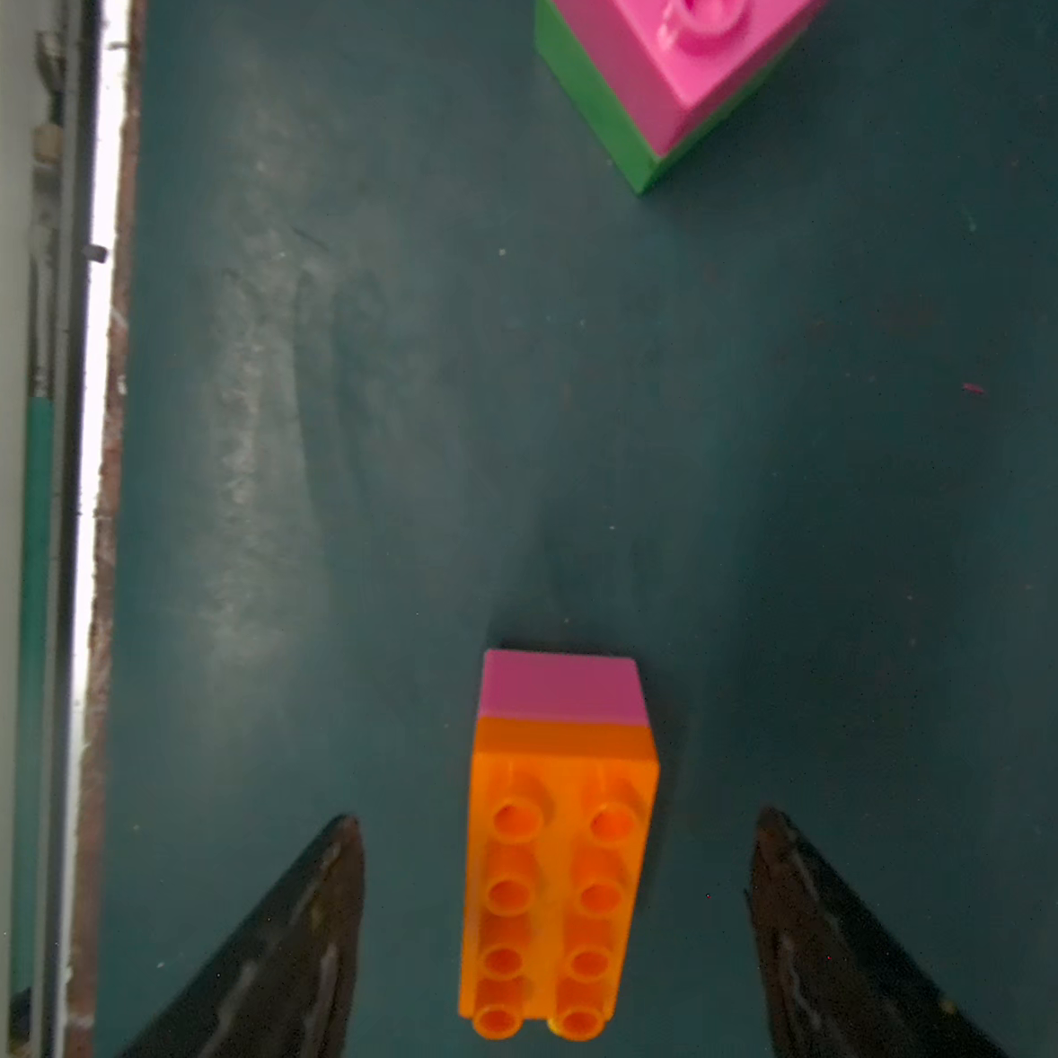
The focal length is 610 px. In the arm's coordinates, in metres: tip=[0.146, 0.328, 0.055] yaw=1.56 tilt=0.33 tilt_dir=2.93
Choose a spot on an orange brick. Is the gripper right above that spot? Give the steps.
Orange brick: pixel (562, 782)
Where the gripper would land: (555, 821)
Offset right in the picture ≈ 0.002 m
Offset up in the picture ≈ 0.006 m
Picture right, in the arm's axes = (cos(yaw), sin(yaw)) = (cos(1.56), sin(1.56)) = (0.011, 1.000)
Picture up, in the arm's axes = (-sin(yaw), cos(yaw)) = (-1.000, 0.011)
Move = offset right × picture right + offset up × picture up = 0.002 × (0.011, 1.000) + 0.006 × (-1.000, 0.011) = (-0.006, 0.002) m
Goal = tip + move = (0.146, 0.328) + (-0.006, 0.002) = (0.140, 0.330) m
Length of the move = √((-0.006)² + 0.002²) = 0.006 m
Lined up (within 0.02 m)? 0.006 < 0.02, so yes
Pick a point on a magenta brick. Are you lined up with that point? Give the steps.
Magenta brick: pixel (580, 689)
Where the gripper would land: (555, 821)
Offset right in the picture ≈ 0.008 m
Offset up in the picture ≈ 0.014 m
Picture right, in the arm's axes = (cos(yaw), sin(yaw)) = (cos(1.56), sin(1.56)) = (0.011, 1.000)
Picture up, in the arm's axes = (-sin(yaw), cos(yaw)) = (-1.000, 0.011)
Move = offset right × picture right + offset up × picture up = 0.008 × (0.011, 1.000) + 0.014 × (-1.000, 0.011) = (-0.014, 0.008) m
Goal = tip + move = (0.146, 0.328) + (-0.014, 0.008) = (0.132, 0.336) m
Length of the move = √((-0.014)² + 0.008²) = 0.016 m
Lined up (within 0.02 m)? 0.016 < 0.02, so yes
